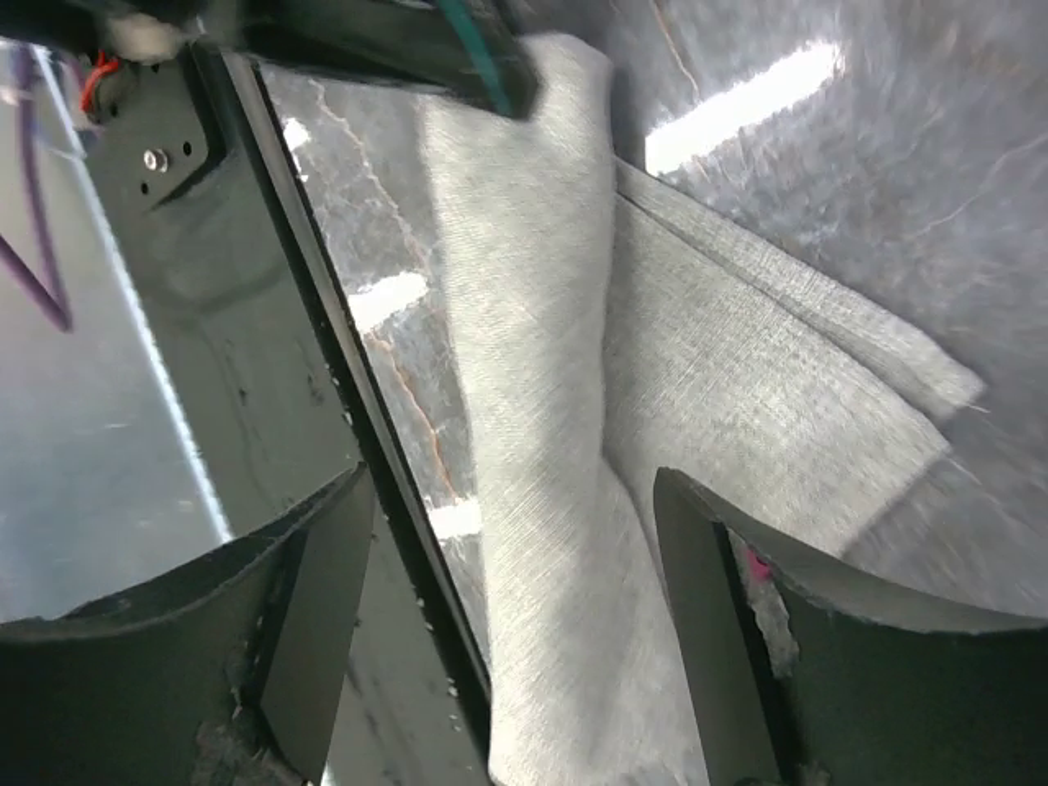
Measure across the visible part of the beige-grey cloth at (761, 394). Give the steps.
True size ≈ 14.0 cm
Edge pixels: (471, 426), (969, 372)
Apparent size = √((969 − 471)² + (426 − 372)²) = 501 px
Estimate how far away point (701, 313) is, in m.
0.20
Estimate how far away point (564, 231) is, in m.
0.19
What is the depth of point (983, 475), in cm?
17.3
